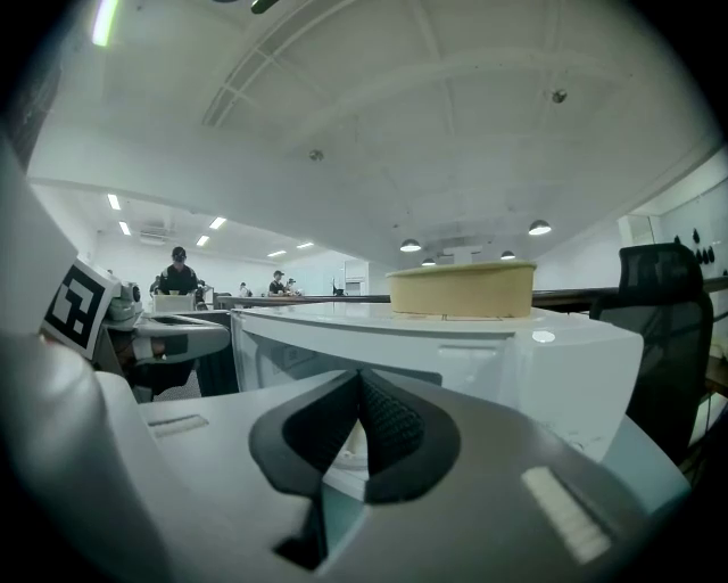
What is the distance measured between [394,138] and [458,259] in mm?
4018

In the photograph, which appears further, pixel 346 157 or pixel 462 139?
pixel 346 157

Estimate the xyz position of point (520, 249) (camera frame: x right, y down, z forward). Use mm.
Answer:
(5063, -1234, 4309)

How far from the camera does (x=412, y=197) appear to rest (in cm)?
337.2

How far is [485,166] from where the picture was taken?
7.379 feet

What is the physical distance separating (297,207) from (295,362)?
321.1 centimetres

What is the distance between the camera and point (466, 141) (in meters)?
1.899

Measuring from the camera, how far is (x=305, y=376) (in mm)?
398

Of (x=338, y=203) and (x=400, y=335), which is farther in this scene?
(x=338, y=203)

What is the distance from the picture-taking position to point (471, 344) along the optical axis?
0.340 feet

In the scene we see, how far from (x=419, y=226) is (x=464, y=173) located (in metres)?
1.954

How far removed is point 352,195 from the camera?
3.446 meters

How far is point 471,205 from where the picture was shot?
3.298m

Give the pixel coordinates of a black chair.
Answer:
[670,306]

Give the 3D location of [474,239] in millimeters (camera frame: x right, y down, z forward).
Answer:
(3496, -1513, 4695)

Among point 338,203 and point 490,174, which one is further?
point 338,203

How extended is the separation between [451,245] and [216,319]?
19.052 feet

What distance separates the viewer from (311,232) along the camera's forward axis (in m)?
3.353
